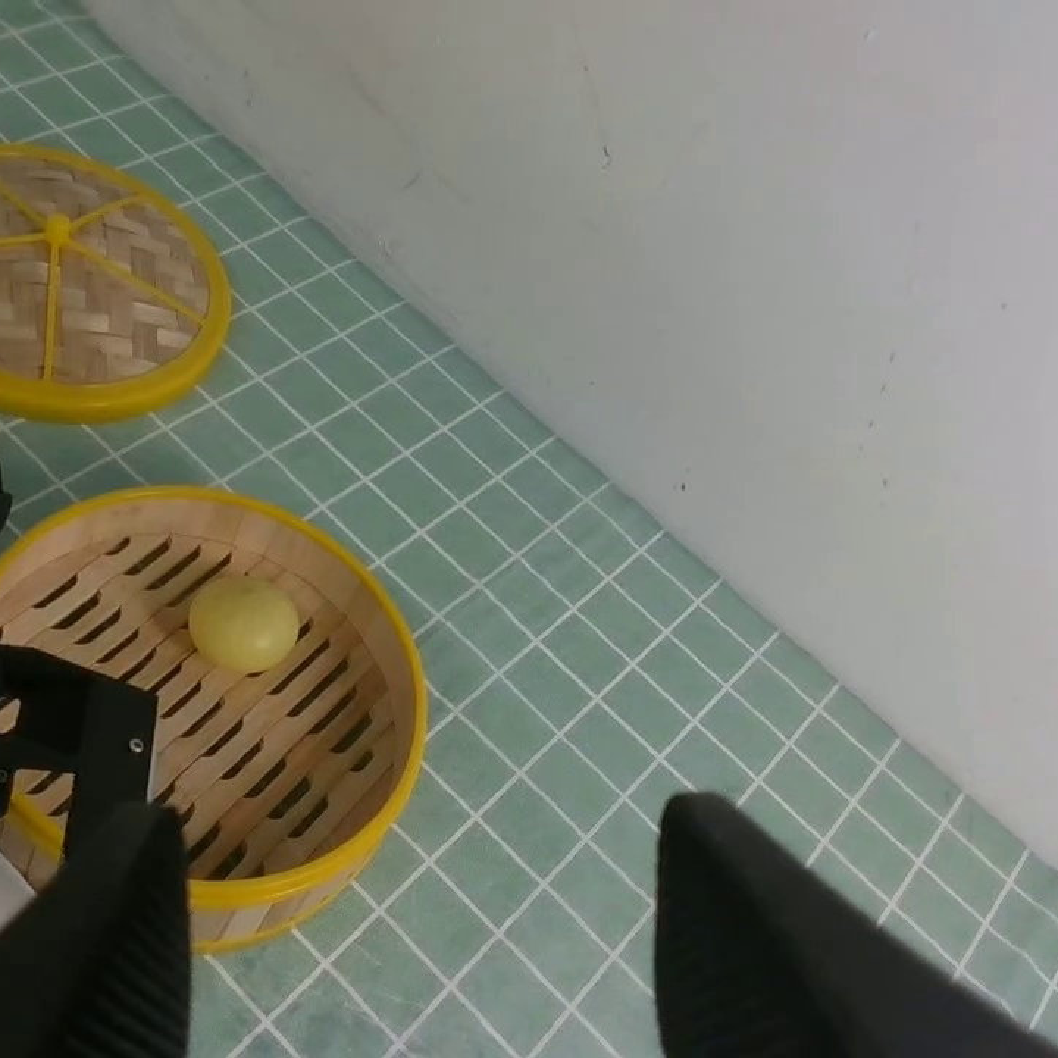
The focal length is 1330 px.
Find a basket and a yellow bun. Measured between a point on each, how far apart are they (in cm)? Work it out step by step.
Basket: at (290, 744), depth ≈ 66.2 cm
Yellow bun: at (244, 619), depth ≈ 65.5 cm
Offset in the image plane ≈ 6.6 cm
Depth offset = 66.2 - 65.5 = 0.7 cm
Total distance = √(offset in the image plane² + depth offset²) = √(6.6² + 0.7²) = 6.6 cm
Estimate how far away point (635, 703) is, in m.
0.794
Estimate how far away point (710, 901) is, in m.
0.101
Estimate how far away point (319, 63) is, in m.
0.918
